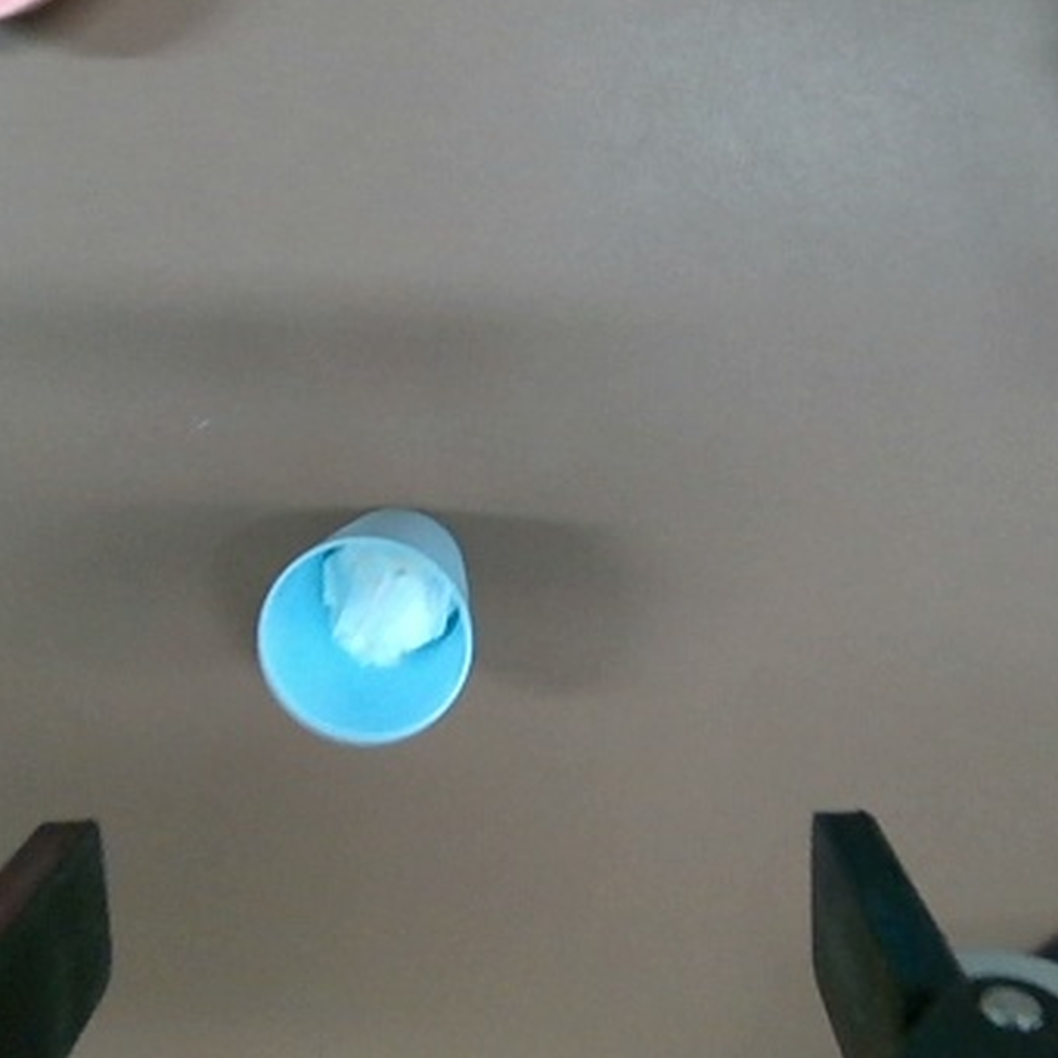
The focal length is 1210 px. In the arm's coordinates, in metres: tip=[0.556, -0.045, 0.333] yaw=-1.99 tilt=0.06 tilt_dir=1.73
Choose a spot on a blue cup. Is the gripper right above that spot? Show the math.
Blue cup: at (352, 699)
Going straight down, the gripper lands at: (550, 416)
Gap right in the image ≈ -0.075 m
Gap up in the image ≈ -0.099 m
Image right, in the arm's axes = (cos(yaw), sin(yaw)) = (cos(-1.99), sin(-1.99)) = (-0.407, -0.913)
Image up, in the arm's axes = (-sin(yaw), cos(yaw)) = (0.913, -0.407)
Move = gap right × image right + gap up × image up = -0.075 × (-0.407, -0.913) + (-0.099) × (0.913, -0.407) = (-0.060, 0.109) m
New position = tip + move = (0.556, -0.045) + (-0.060, 0.109) = (0.496, 0.064) m
Length of the move = √((-0.060)² + 0.109²) = 0.124 m
Lined up (within 0.02 m)? 0.124 ≥ 0.02, so no
